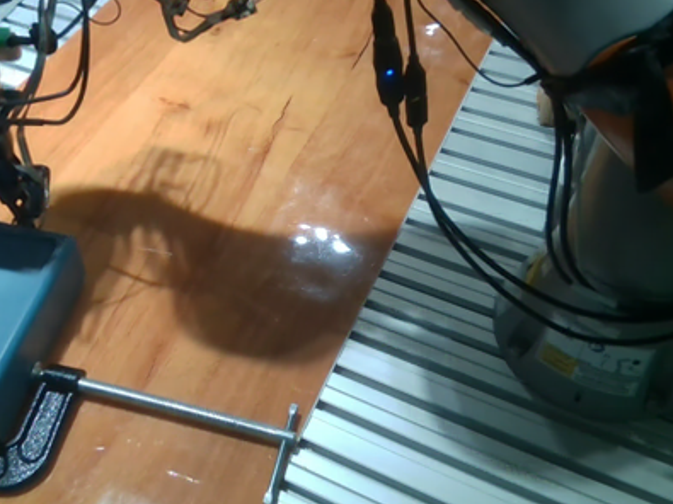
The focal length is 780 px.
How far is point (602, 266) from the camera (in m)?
0.67
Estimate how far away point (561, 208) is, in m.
0.71
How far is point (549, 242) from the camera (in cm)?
71.7
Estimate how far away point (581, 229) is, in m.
0.69
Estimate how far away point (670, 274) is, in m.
0.65
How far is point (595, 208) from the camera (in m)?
0.68
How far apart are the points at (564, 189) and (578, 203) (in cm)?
2.3
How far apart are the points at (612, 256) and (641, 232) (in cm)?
3.0
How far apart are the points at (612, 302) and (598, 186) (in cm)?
10.0
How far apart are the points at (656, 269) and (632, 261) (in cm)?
1.9
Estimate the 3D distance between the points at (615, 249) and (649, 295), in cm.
4.6
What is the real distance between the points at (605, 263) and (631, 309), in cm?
4.5
